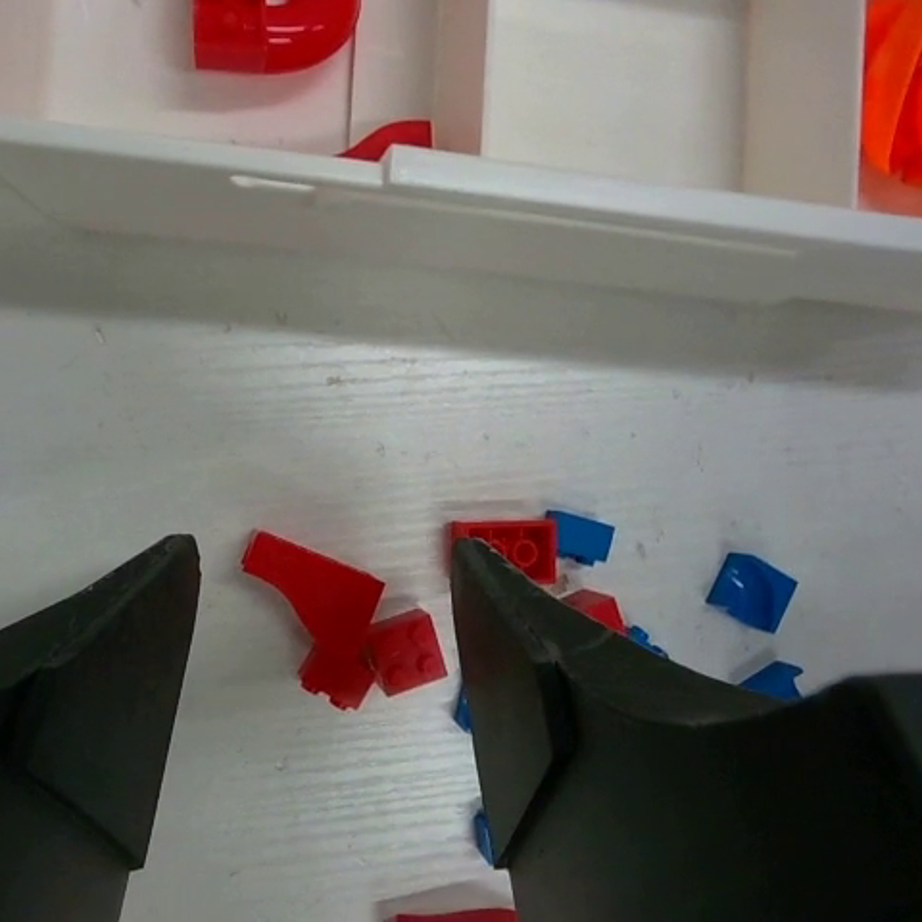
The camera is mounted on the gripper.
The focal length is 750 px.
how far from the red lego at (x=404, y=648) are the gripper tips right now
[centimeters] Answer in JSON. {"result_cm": 4.2}
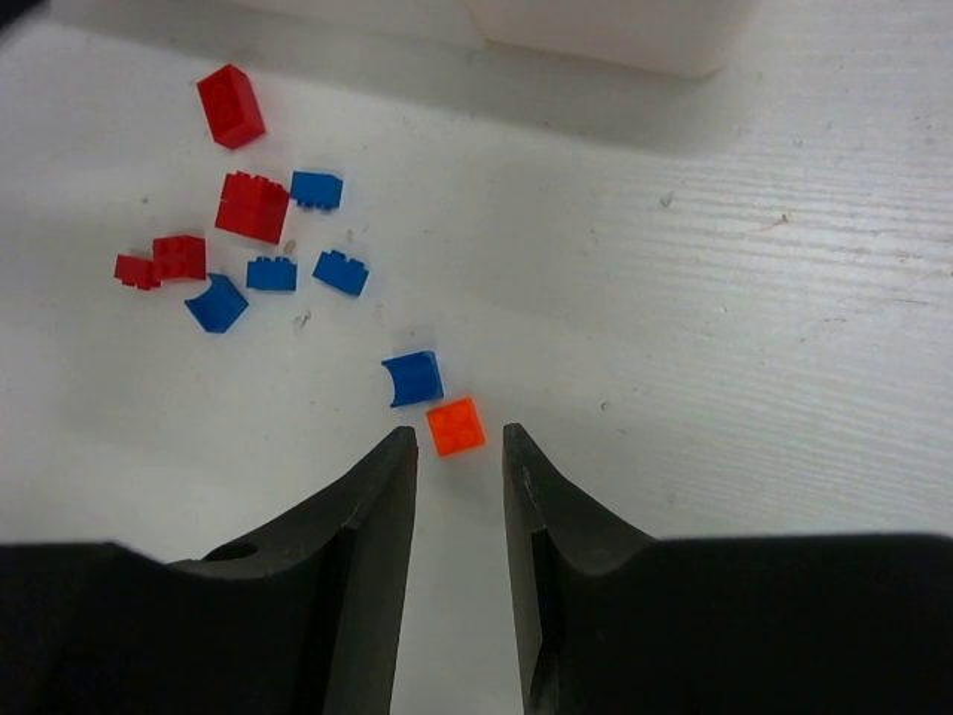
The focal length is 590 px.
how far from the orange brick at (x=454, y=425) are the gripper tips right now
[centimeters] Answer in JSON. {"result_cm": 4.2}
